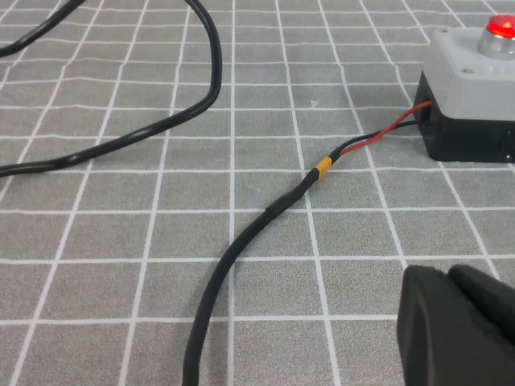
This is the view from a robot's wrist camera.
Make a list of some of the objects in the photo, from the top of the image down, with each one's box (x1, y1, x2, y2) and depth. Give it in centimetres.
- black cable: [0, 0, 222, 178]; 32.8 cm
- black cable: [0, 0, 85, 58]; 41.0 cm
- emergency stop button box: [414, 15, 515, 162]; 30.2 cm
- black cable: [182, 131, 381, 386]; 22.4 cm

